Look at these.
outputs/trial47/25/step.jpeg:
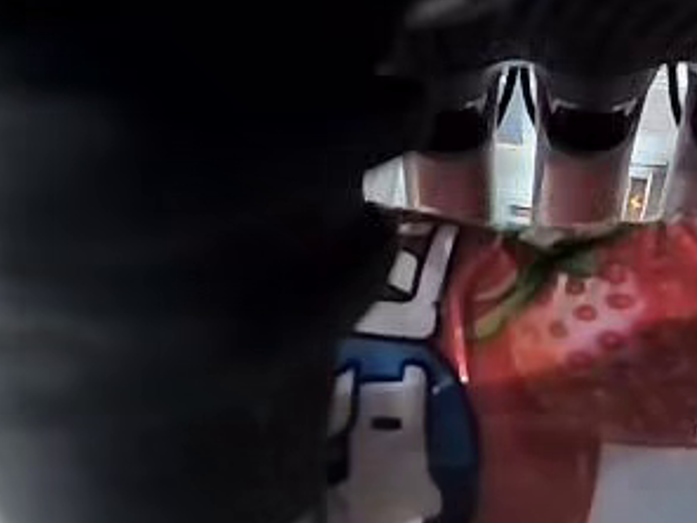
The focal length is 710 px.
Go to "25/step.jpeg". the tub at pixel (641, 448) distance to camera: 8.0cm
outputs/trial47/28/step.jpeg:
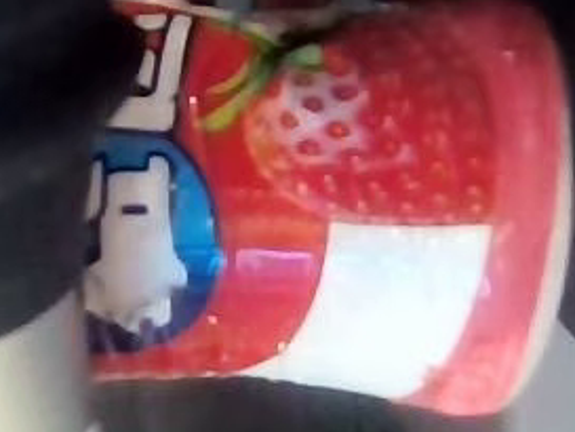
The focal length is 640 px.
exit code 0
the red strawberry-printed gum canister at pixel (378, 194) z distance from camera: 8.9cm
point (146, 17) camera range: 9.0cm
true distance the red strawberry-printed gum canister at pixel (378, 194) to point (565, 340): 7.7cm
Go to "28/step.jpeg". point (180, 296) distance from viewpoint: 8.7cm
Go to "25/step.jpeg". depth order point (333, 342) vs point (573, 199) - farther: point (573, 199)
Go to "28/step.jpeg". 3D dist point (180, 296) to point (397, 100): 4.0cm
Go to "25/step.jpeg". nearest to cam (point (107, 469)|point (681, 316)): point (107, 469)
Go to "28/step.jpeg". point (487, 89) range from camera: 9.0cm
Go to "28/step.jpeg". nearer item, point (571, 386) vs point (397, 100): point (397, 100)
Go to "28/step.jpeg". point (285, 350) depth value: 9.3cm
